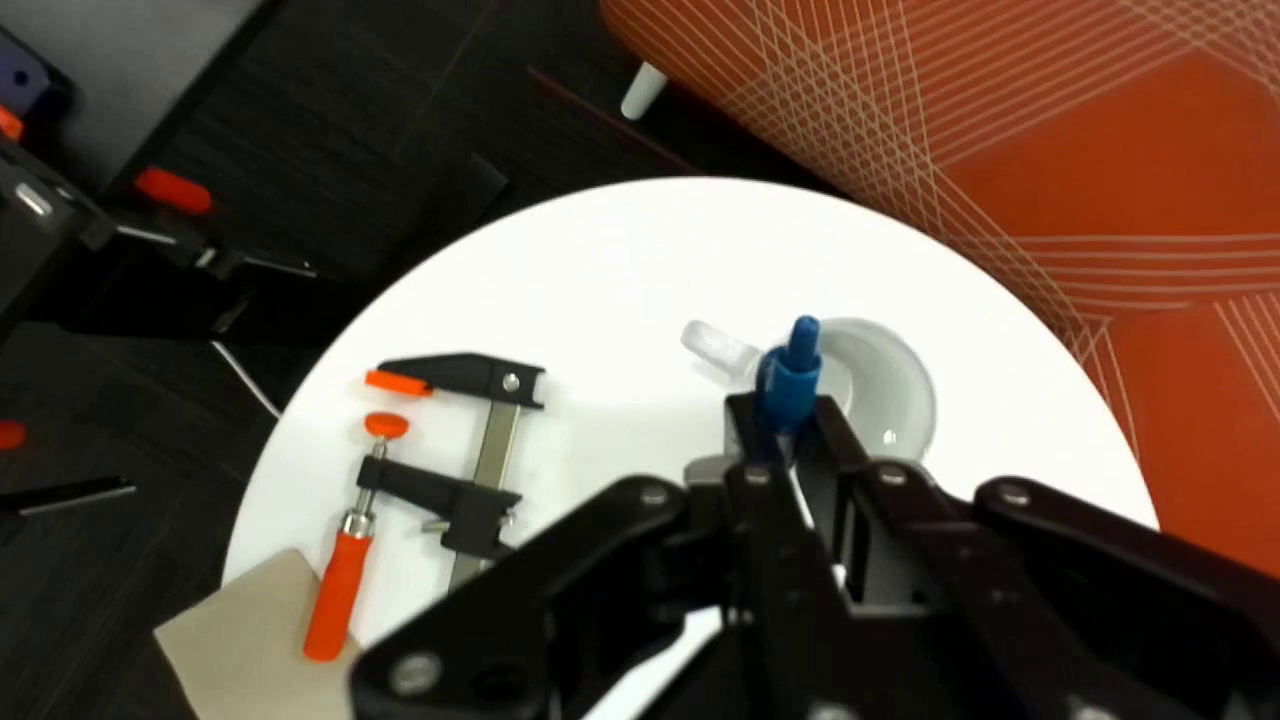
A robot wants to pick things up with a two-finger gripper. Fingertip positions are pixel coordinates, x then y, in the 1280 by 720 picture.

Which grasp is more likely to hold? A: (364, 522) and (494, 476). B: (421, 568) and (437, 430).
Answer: B

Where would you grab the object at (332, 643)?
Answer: [[418, 553], [437, 441]]

